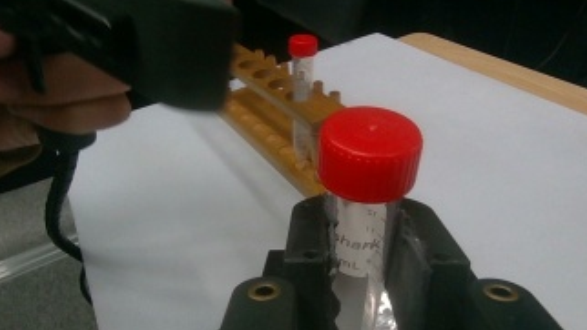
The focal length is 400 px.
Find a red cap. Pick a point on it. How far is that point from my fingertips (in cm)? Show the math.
Where the fingertips would meet: at (351, 232), depth ≈ 11.2 cm
Red cap: at (370, 144), depth ≈ 6.9 cm
Forward = object depth − fingertip depth = 6.9 − 11.2 = -4.3 cm
Right of the fingertips ≈ 0.0 cm
Down from the fingertips ≈ -1.8 cm
Straight-line distance = √(forward² + right² + down²) = √((-4.3)² + 0.0² + (-1.8)²) = 4.7 cm
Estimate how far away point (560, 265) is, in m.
0.28
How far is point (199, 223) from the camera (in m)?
0.35
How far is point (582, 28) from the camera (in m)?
1.36
